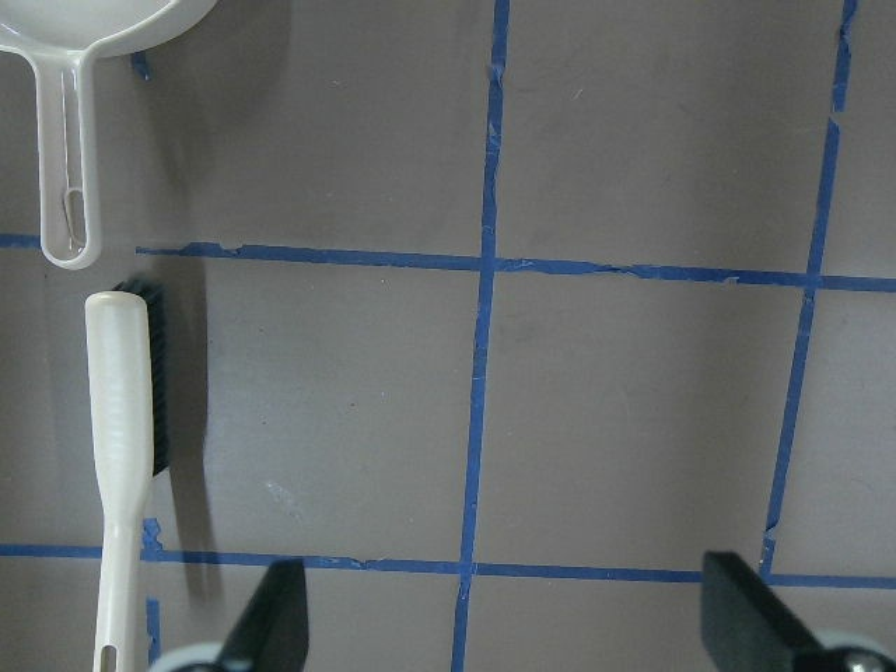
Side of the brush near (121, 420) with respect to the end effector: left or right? From the hand's current position, the brush near (121, 420) is to the left.
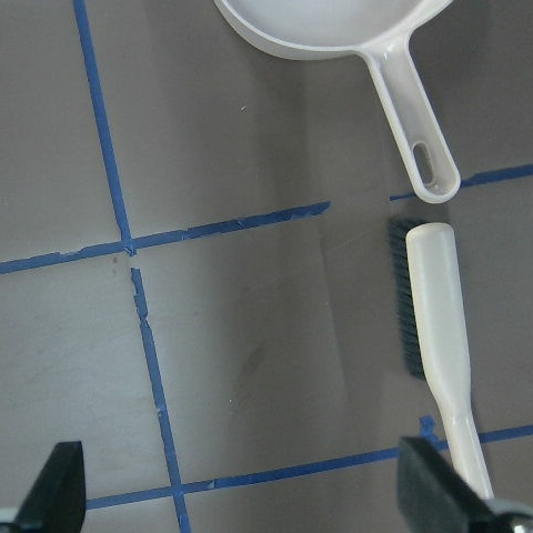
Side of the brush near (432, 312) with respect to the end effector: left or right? From the hand's current position, the brush near (432, 312) is to the right.
